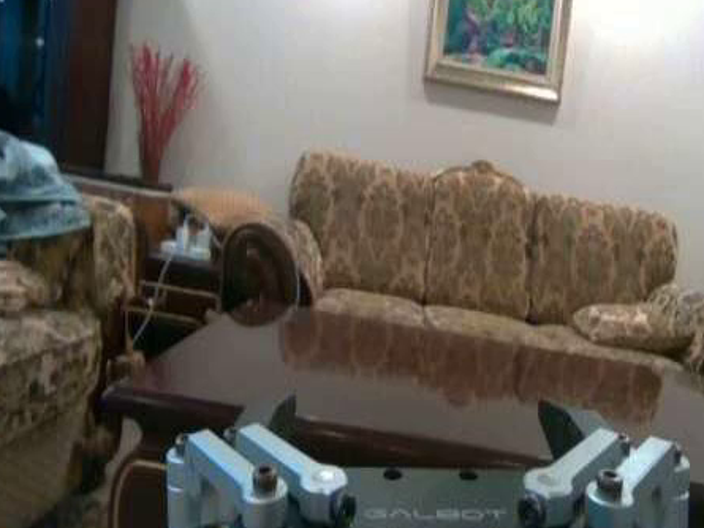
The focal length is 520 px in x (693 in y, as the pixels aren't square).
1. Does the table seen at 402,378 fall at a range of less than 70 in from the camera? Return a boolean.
True
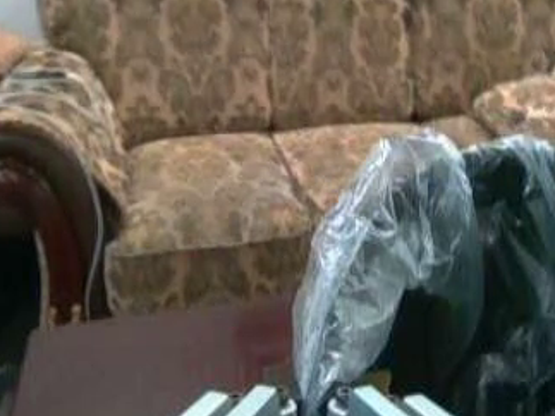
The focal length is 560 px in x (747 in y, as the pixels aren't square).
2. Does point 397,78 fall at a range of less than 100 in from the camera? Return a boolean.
True
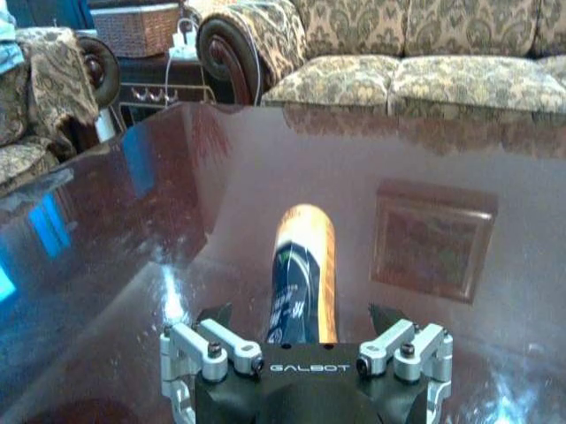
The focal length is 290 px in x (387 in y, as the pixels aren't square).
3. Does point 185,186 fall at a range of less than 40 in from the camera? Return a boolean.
True
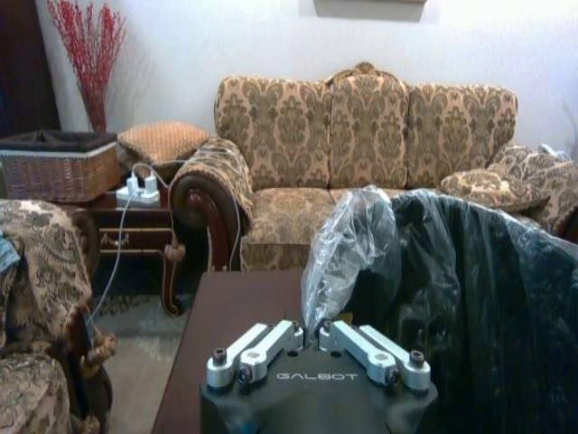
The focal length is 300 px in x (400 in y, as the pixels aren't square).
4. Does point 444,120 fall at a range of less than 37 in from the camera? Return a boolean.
False
